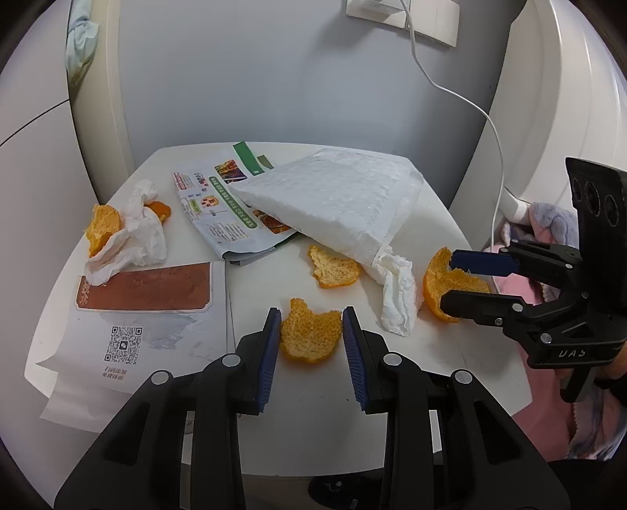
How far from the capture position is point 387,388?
66mm

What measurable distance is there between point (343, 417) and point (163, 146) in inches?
16.40

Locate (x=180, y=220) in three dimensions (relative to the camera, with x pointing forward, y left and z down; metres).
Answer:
(0.176, 0.107, -0.028)

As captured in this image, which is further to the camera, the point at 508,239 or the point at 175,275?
the point at 508,239

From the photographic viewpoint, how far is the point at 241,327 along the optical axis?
0.408 ft

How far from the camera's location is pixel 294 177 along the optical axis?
18.2cm

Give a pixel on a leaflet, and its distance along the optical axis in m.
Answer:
[220,212], 0.185 m

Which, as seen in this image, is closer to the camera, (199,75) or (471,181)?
(199,75)

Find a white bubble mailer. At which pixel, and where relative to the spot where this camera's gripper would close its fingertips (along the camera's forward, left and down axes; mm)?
(333,200), offset (26, -15, -71)

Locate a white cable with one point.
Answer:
(500, 150)

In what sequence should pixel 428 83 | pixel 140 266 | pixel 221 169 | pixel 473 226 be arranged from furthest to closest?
pixel 473 226
pixel 428 83
pixel 221 169
pixel 140 266

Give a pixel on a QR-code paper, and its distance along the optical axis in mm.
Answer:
(129, 314), 115 mm

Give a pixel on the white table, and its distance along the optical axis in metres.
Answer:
(463, 353), 0.122 metres

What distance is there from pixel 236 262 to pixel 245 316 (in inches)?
1.61

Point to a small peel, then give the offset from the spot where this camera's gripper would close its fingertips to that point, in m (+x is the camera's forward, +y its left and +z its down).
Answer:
[310,337], offset (-0.013, 0.000, 0.007)

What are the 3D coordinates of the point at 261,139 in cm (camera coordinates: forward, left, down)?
(32.9, 7.4, -17.5)

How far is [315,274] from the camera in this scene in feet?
0.499

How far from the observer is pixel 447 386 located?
64mm

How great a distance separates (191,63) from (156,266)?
29.0 centimetres

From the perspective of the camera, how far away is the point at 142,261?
0.136m

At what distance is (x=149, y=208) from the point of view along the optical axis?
0.169 metres

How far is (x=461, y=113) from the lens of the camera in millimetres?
296

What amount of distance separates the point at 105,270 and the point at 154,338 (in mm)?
66
